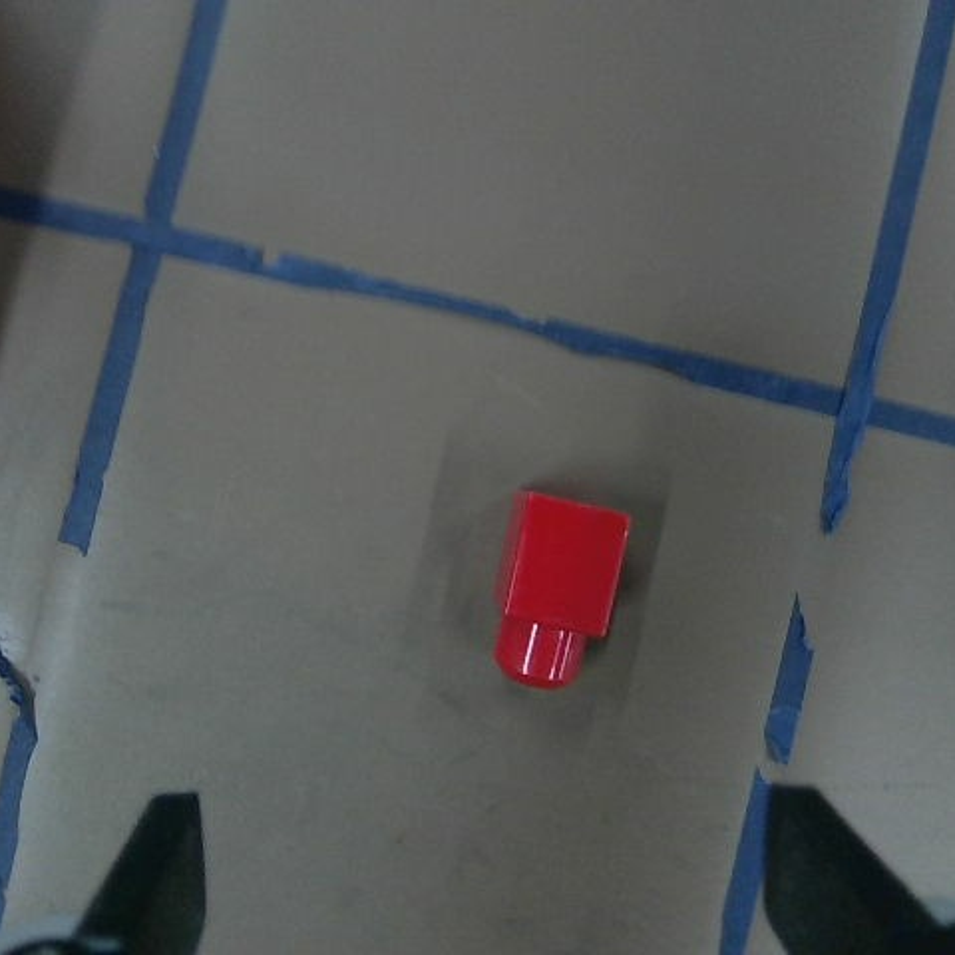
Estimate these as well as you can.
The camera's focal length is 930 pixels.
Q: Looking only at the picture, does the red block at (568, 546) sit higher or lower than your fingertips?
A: higher
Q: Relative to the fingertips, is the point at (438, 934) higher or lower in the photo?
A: lower
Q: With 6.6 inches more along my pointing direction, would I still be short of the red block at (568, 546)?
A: nope
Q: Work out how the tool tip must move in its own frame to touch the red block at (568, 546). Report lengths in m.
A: 0.031 meters to the right, 0.028 meters up, 0.098 meters forward
